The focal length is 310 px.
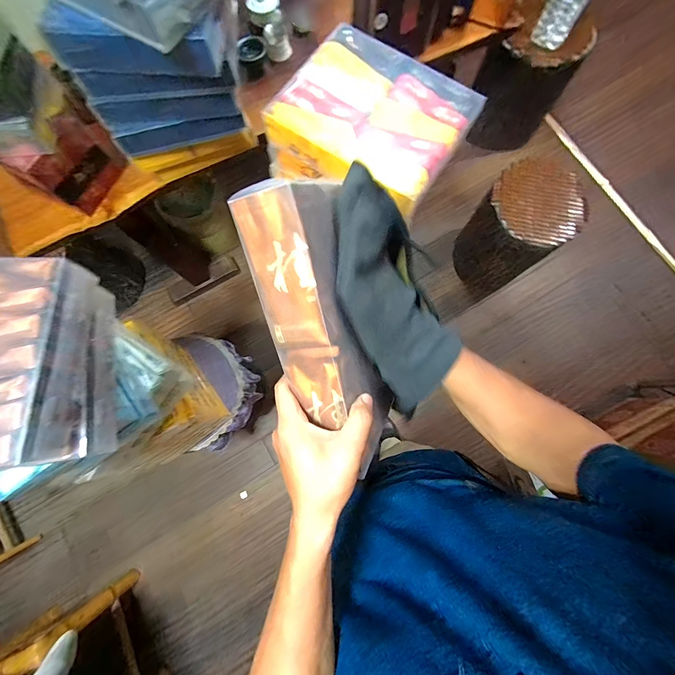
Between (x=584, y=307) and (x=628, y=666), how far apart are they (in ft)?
5.88

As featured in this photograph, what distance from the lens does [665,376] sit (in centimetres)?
138.6

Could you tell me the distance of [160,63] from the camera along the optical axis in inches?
21.16

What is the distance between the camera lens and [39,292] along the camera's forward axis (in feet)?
1.10

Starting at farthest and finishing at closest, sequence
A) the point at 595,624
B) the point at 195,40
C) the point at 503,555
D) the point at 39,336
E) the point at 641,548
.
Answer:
the point at 195,40
the point at 39,336
the point at 503,555
the point at 641,548
the point at 595,624

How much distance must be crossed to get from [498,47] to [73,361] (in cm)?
178.2

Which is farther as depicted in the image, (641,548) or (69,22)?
(69,22)

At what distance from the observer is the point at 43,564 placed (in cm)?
136.7

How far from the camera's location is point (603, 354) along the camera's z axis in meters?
1.52

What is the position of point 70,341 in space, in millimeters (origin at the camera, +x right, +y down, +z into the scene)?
(-310, 5, 357)

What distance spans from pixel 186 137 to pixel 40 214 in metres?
0.49

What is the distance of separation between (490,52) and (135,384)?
177.0cm

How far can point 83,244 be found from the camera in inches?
50.29

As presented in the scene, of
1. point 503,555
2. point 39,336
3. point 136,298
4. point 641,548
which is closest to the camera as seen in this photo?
point 641,548

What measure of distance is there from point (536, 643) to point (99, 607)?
1533 millimetres

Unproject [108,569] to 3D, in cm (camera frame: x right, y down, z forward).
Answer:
(-98.5, 99.6, 131.9)

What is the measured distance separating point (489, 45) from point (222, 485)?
2327mm

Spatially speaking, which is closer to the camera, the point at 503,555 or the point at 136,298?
the point at 503,555

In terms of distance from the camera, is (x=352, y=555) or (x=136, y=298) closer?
(x=352, y=555)

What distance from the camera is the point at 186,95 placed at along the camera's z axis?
617 mm

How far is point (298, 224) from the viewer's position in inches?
8.74

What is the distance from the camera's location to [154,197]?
1250 mm

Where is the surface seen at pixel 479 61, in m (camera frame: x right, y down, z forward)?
(0.601, -1.167, 1.298)
